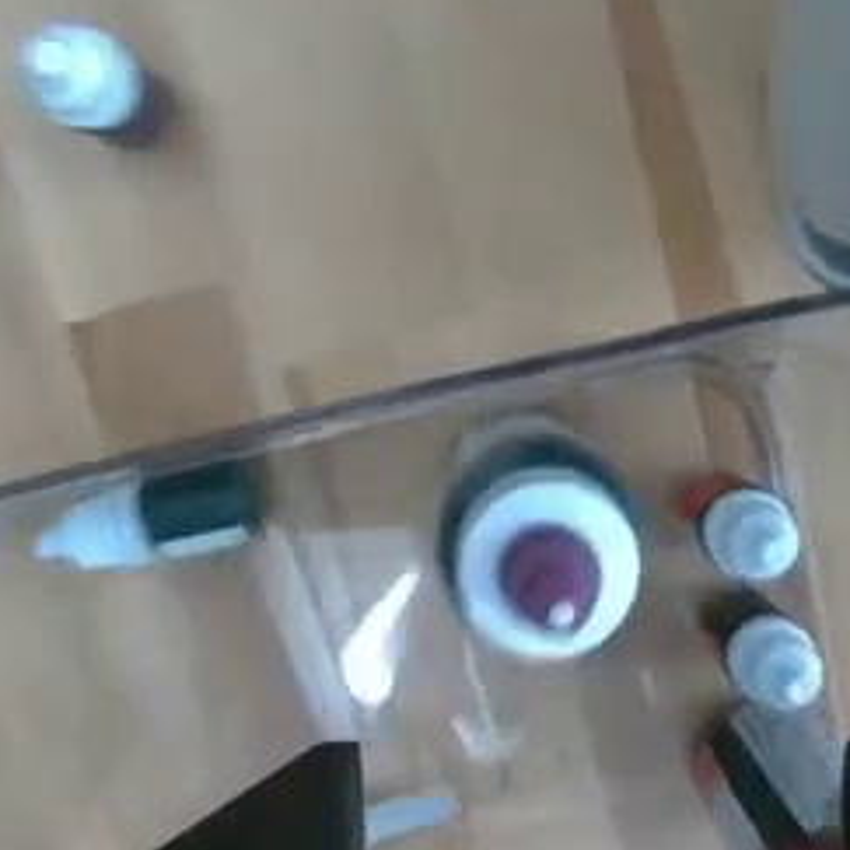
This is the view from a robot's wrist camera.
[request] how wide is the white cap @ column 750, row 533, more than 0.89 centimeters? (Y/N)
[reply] Y
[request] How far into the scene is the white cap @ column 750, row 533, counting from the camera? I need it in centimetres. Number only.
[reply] 23.0
